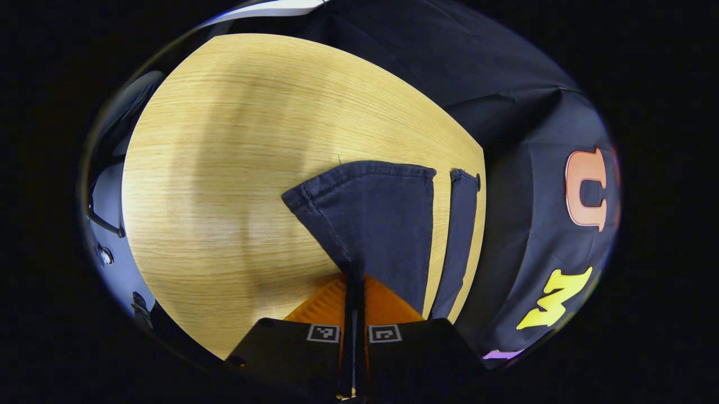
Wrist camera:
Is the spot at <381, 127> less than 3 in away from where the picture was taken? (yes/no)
no
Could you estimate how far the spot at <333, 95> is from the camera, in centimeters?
13.3 cm
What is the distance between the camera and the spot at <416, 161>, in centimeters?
21.6 cm
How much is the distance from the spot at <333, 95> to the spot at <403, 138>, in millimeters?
103 mm
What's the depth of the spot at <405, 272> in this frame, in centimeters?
20.2 cm
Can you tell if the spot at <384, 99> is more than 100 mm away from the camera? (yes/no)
yes
